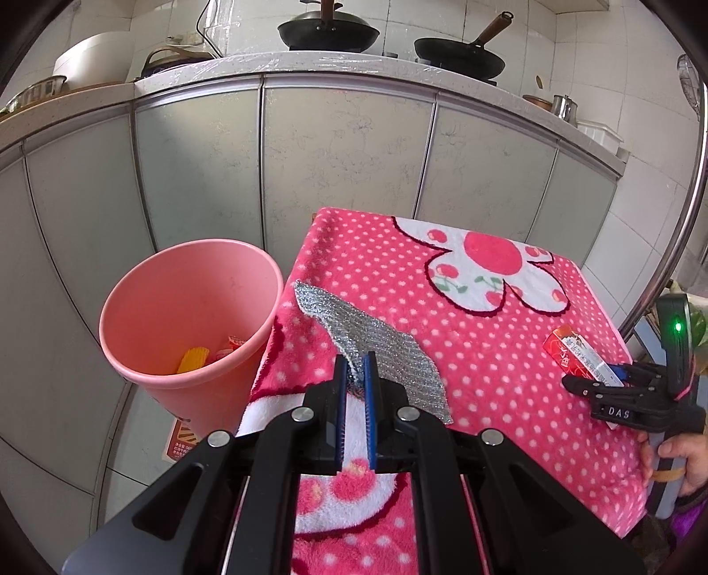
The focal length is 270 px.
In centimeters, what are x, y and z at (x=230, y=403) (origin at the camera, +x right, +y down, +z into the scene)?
(-12.1, 10.9, 23.0)

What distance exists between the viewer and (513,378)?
0.690ft

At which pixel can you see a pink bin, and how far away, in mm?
[177, 310], 336 mm

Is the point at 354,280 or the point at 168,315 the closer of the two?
the point at 354,280

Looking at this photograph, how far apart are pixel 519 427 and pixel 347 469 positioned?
14.0 cm

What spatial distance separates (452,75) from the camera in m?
0.426

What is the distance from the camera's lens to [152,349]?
0.954 feet

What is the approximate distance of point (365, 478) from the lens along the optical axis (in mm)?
140

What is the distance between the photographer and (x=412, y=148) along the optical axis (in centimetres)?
55.7

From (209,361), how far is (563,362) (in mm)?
467

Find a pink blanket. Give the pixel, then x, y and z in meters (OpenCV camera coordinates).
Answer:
(465, 336), at (0.107, 0.044, 0.248)

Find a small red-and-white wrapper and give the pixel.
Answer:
[235,343]

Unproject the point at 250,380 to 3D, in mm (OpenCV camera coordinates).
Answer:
(-96, 81, 228)

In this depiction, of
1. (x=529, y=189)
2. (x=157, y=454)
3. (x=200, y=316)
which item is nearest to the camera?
(x=200, y=316)

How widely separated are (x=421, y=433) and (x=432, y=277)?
0.265 meters

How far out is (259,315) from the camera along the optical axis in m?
0.369

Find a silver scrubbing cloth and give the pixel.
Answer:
[381, 350]

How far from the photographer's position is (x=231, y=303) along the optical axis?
1.234ft

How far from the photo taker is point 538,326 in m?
0.268

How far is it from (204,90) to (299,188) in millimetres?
353

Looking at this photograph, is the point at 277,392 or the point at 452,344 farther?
the point at 452,344
